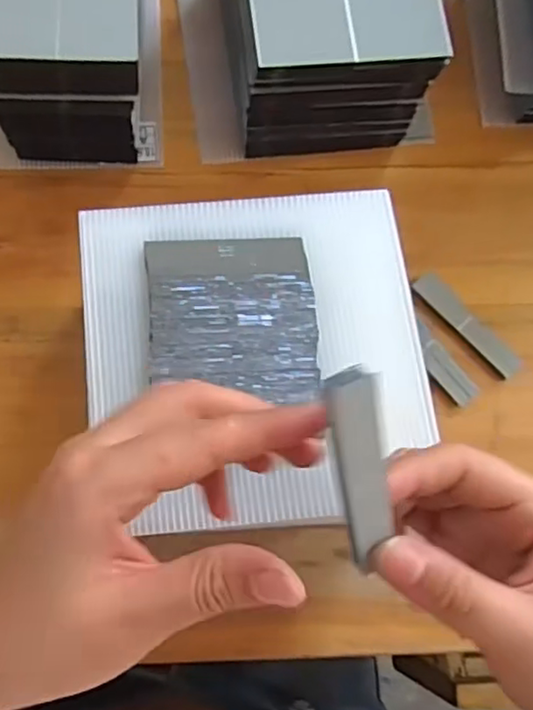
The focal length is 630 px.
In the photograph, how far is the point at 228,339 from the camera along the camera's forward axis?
11.82 inches

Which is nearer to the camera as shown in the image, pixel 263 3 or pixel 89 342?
pixel 89 342

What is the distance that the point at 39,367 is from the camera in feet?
1.229

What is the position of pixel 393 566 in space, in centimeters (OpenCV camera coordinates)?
(4.0, 7.0, 21.8)

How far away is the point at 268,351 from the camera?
0.991 feet

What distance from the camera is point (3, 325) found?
1.229 feet

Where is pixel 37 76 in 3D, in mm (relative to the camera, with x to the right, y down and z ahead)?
(-119, -144, 313)

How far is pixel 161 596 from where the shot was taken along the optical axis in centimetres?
19.3

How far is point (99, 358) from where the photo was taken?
289 millimetres

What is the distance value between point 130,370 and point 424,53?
23.5 cm

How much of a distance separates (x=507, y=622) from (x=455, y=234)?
0.932ft

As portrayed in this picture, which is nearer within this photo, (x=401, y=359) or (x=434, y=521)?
(x=434, y=521)

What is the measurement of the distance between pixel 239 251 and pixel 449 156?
21.0 cm

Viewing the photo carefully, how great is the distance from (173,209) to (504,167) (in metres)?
0.250

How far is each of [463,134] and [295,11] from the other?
163mm

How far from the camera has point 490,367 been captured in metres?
0.416

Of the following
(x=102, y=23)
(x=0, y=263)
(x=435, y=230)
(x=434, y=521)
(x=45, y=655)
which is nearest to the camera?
(x=45, y=655)

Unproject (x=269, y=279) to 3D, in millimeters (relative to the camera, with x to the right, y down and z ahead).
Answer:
(0, -37, 311)

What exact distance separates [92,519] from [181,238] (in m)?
0.170

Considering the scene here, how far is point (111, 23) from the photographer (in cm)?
31.3

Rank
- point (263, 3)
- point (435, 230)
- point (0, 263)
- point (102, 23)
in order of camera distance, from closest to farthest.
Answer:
1. point (102, 23)
2. point (263, 3)
3. point (0, 263)
4. point (435, 230)

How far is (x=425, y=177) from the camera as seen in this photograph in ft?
1.473

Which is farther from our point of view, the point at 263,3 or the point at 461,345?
the point at 461,345
